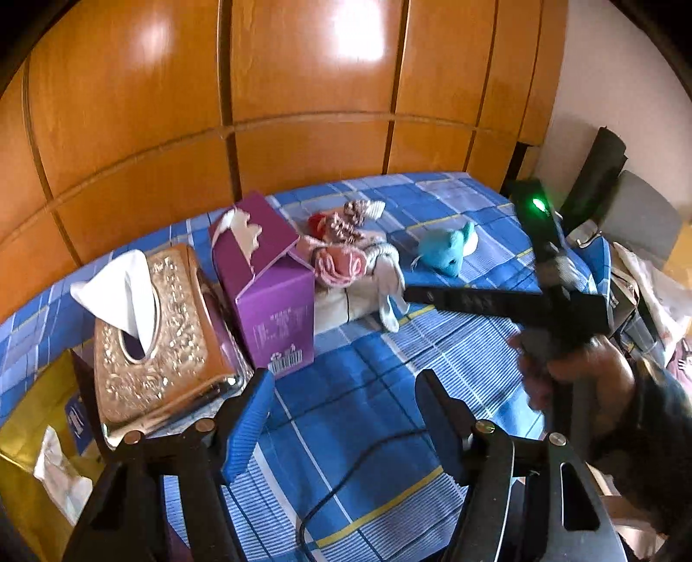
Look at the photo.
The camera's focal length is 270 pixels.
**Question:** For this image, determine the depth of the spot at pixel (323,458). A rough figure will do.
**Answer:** 8 inches

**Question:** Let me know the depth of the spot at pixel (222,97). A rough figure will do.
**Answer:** 13 inches

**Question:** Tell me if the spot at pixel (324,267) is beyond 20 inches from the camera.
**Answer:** no

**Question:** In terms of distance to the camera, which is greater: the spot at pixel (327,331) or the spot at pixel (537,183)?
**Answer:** the spot at pixel (327,331)

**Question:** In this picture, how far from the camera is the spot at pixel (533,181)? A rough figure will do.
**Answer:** 5 inches

